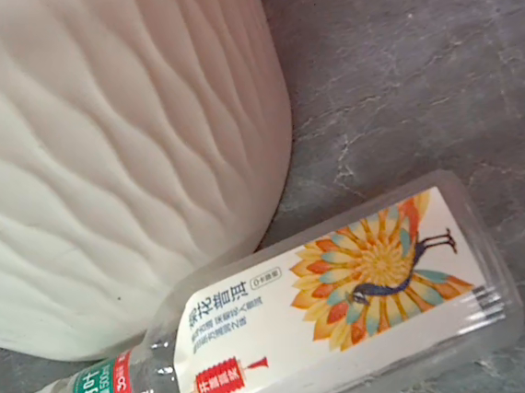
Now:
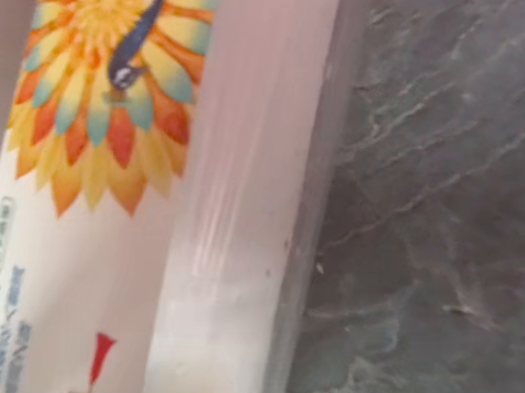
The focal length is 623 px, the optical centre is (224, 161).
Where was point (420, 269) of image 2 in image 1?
hidden
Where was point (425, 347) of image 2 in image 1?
[456, 379]
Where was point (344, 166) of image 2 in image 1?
hidden
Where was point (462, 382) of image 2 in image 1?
out of view
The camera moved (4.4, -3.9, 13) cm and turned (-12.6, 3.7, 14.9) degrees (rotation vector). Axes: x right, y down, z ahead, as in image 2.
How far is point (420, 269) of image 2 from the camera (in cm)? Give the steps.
Match in image 1: hidden, so can't triangulate
Depth ≈ 14.5 cm
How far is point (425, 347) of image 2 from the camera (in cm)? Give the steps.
Match in image 1: (456, 379)
Lens distortion: small, but non-square pixels can throw off triangulation
Depth ≈ 14.2 cm
